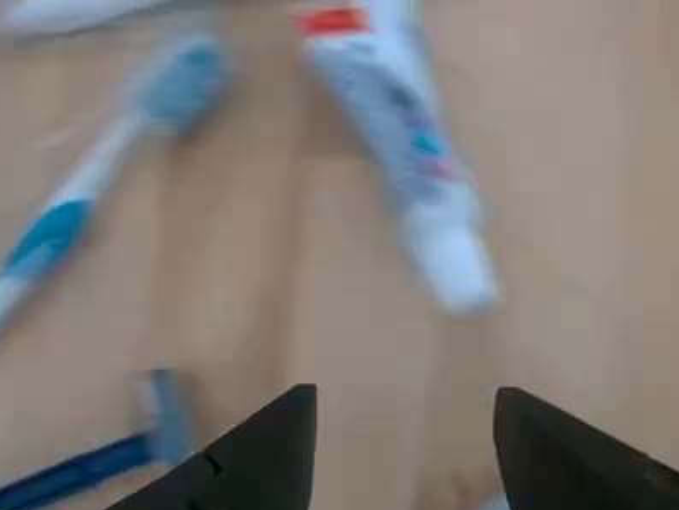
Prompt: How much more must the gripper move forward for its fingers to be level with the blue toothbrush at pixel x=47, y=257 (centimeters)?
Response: 8.0 centimeters

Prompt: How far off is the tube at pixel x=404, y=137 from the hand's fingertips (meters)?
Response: 0.074 meters

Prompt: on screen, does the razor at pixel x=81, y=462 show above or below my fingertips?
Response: below

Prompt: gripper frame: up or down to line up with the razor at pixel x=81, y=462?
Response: down

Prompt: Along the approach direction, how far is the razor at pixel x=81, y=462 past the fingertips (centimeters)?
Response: 4.7 centimeters

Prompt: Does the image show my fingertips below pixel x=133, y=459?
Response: no

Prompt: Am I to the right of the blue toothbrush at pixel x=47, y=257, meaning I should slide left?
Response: yes

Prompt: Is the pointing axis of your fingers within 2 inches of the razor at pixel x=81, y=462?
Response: no

